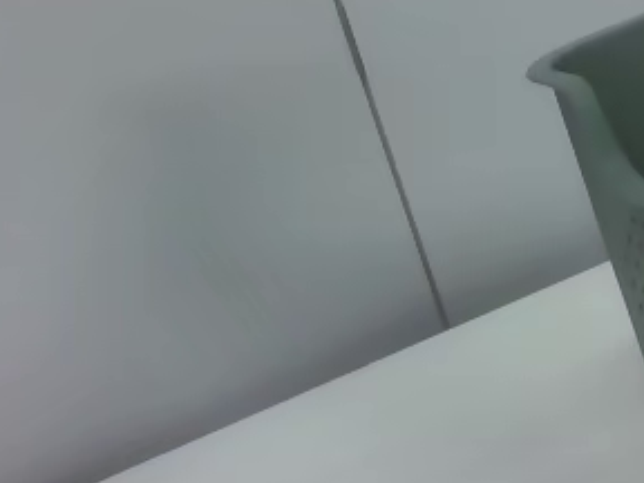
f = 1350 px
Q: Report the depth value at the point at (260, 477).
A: 751 mm
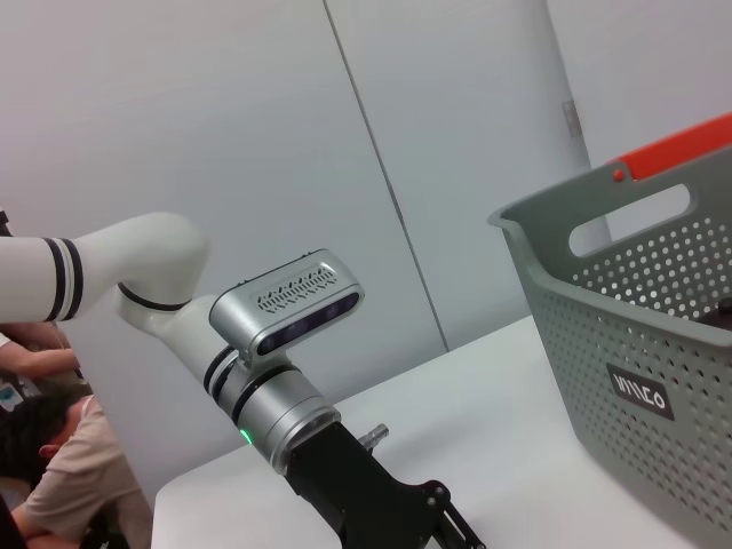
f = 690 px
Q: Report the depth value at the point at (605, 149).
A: 828 mm
